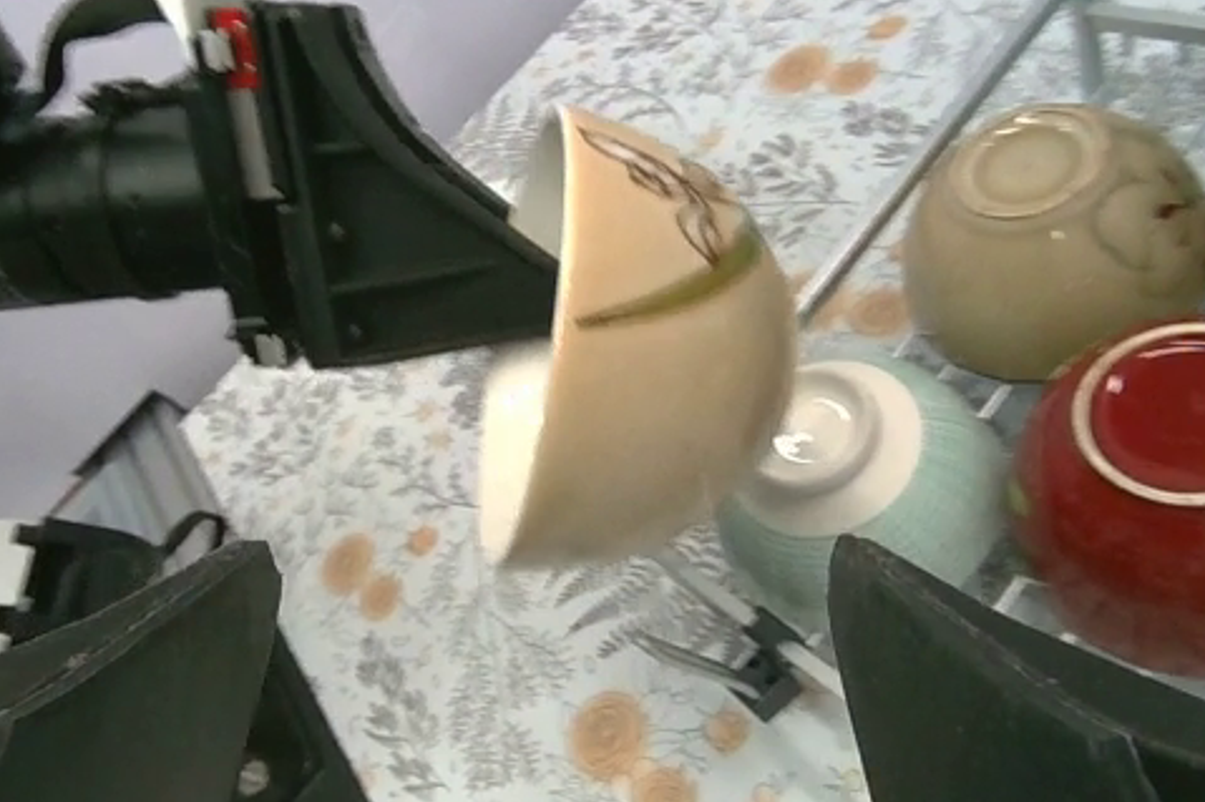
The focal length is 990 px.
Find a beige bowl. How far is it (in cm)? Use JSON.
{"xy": [622, 426], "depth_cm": 20.1}
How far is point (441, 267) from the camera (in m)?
0.282
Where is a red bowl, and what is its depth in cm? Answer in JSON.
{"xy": [1188, 486], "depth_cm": 26.5}
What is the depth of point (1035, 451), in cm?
30.8
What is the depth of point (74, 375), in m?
0.765
